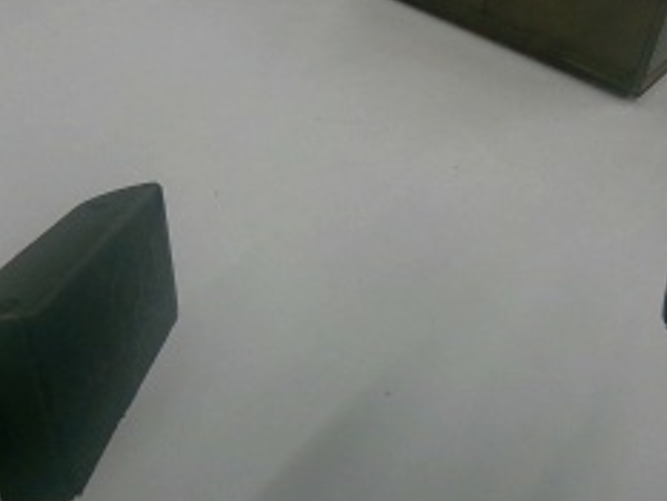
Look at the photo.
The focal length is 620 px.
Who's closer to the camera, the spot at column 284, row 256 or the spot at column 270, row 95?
the spot at column 284, row 256
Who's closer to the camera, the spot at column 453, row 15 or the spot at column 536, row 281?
the spot at column 536, row 281
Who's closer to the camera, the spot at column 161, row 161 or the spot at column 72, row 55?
the spot at column 161, row 161
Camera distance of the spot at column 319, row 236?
16.7 cm
